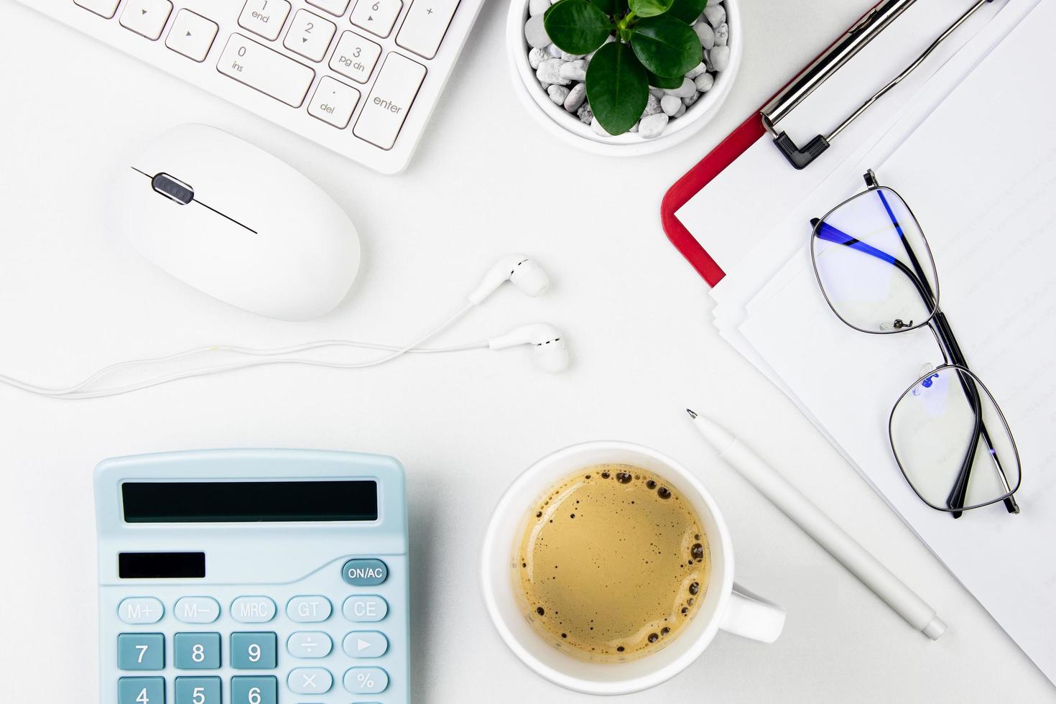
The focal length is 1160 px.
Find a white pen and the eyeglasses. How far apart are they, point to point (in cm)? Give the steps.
White pen: at (820, 529), depth ≈ 44.7 cm
Eyeglasses: at (944, 395), depth ≈ 45.6 cm
Difference in the image plane ≈ 7.3 cm
Depth difference = 45.6 − 44.7 = 0.9 cm
Straight-line distance = √(difference in the image plane² + depth difference²) = √(7.3² + 0.9²) = 7.4 cm
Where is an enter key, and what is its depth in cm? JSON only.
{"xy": [390, 100], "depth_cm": 44.3}
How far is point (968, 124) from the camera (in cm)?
45.0
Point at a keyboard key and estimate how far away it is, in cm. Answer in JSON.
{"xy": [263, 72], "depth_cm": 44.5}
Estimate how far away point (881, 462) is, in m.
0.455
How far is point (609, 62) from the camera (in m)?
0.381
